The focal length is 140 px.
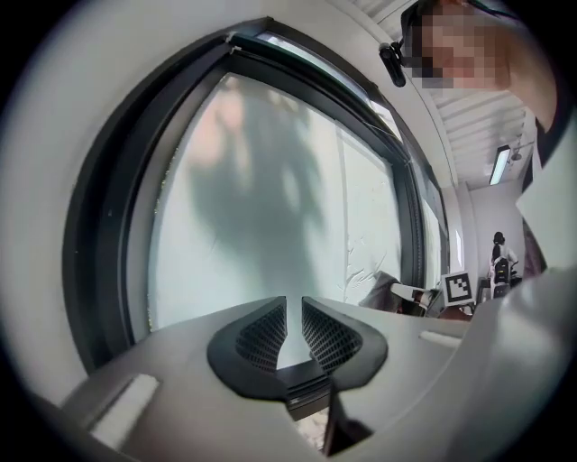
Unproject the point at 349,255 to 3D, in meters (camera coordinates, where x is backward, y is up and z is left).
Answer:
(-0.334, -0.069, -0.156)

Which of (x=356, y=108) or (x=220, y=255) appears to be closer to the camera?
(x=220, y=255)

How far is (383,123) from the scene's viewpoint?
0.38 m

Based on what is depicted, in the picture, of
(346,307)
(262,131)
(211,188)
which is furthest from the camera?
(262,131)

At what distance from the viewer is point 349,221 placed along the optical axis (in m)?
0.35

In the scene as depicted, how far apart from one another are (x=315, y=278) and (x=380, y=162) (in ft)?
1.95

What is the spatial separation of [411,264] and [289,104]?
29.04 inches

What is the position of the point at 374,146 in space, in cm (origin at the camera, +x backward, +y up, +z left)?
(-47.9, 35.7, -36.8)

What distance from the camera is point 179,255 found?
0.570ft

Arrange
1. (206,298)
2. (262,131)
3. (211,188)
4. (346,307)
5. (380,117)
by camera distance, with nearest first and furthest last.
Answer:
1. (346,307)
2. (206,298)
3. (211,188)
4. (262,131)
5. (380,117)

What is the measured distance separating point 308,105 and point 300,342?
26.04 inches

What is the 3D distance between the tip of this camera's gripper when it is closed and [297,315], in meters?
0.18

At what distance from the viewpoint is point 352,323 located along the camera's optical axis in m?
0.06

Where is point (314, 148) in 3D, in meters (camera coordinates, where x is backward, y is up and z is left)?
(-0.329, 0.216, -0.066)

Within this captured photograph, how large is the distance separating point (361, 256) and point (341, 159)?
29.8 centimetres

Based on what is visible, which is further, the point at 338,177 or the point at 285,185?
the point at 338,177

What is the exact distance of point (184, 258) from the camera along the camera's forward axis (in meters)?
0.18

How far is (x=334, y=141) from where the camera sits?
379 mm

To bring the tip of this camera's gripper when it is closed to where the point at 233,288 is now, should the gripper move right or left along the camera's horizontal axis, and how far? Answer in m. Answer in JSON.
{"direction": "left", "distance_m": 0.100}

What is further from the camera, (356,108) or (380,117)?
(380,117)

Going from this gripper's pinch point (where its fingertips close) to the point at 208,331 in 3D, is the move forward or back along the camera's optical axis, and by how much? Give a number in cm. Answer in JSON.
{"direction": "back", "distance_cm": 5.7}

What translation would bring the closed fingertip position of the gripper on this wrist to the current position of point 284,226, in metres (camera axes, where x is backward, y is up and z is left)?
(-0.151, 0.059, 0.017)

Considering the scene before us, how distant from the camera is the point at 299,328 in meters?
0.25

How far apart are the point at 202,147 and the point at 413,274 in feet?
2.58

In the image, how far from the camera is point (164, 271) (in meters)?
0.16

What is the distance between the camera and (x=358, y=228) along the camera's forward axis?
0.37m

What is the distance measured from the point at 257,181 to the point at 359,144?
1.521 feet
